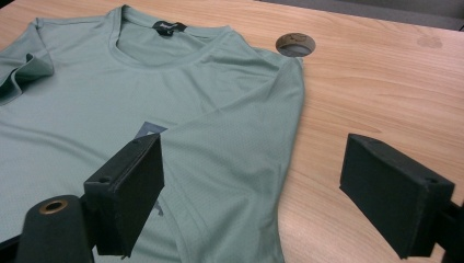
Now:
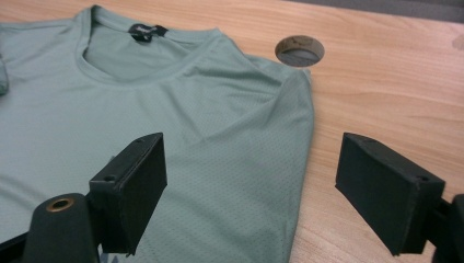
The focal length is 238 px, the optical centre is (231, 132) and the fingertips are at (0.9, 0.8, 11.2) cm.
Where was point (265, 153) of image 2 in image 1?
[266, 119]
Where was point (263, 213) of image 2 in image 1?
[264, 159]
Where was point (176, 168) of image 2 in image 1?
[197, 129]
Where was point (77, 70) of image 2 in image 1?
[111, 57]
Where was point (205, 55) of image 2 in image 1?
[218, 46]
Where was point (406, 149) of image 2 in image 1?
[374, 118]
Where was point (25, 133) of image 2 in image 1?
[71, 104]
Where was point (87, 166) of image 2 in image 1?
[123, 129]
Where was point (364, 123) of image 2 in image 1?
[344, 99]
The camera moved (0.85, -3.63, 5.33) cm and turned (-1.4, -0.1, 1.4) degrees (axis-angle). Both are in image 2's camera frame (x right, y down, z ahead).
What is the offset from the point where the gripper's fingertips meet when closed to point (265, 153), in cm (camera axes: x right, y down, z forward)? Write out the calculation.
In image 1: (266, 119)
Lens distortion: small
Without the rotation = (266, 119) rotated by (1.4, 0.1, -1.4) degrees = (266, 112)
Disparity in y = 112 - 153 = -41 px
Pixels from centre = 112 - 132 = -20 px
Depth = (focal length × move down - pixels from centre × move ahead) / disparity = (238 × (-3.63) - (-20) × 5.33) / (-41) = (-863.94 - (-106.6)) / (-41) = -757.34 / (-41) = 18.5 cm
Right of the camera = (x - centre x) × depth / focal length = (265 - 231) × 18.5 / 238 = 2.6 cm
Down from the camera = (y - centre y) × depth / focal length = (153 - 132) × 18.5 / 238 = 1.6 cm
From the fingertips = (right, down, depth) - fingertips = (2.6, 1.6, 18.5) - (0.9, 0.8, 11.2) = (1.7, 0.8, 7.3) cm
If I closed now, would that point be between the fingertips? no
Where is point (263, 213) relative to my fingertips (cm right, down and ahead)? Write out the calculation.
In image 1: (264, 159)
Lens distortion: small
Without the rotation = (264, 159) rotated by (1.4, 0.1, -1.4) degrees = (265, 152)
Disparity in y = 152 - 213 = -61 px
Pixels from centre = 152 - 132 = 20 px
Depth = (focal length × move down - pixels from centre × move ahead) / disparity = (238 × (-3.63) - 20 × 5.33) / (-61) = (-863.94 - 106.6) / (-61) = -970.54 / (-61) = 15.9 cm
Right of the camera = (x - centre x) × depth / focal length = (263 - 231) × 15.9 / 238 = 2.1 cm
Down from the camera = (y - centre y) × depth / focal length = (213 - 132) × 15.9 / 238 = 5.4 cm
From the fingertips = (right, down, depth) - fingertips = (2.1, 5.4, 15.9) - (0.9, 0.8, 11.2) = (1.2, 4.6, 4.7) cm
If I closed now, would that point be between the fingertips? no
